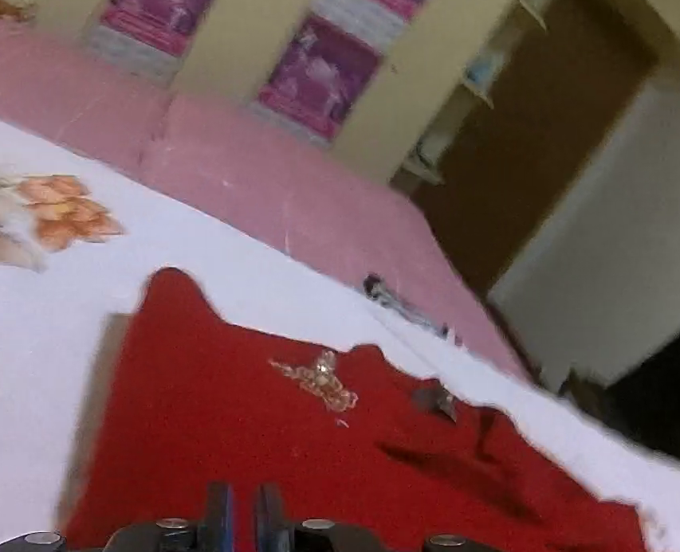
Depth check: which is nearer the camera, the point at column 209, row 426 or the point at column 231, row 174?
point at column 209, row 426
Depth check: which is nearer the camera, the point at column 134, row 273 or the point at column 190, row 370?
point at column 190, row 370
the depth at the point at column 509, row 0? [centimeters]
245
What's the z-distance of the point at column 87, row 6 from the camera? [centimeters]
216
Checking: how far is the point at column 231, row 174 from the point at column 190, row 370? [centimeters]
108
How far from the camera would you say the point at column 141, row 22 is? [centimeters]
225
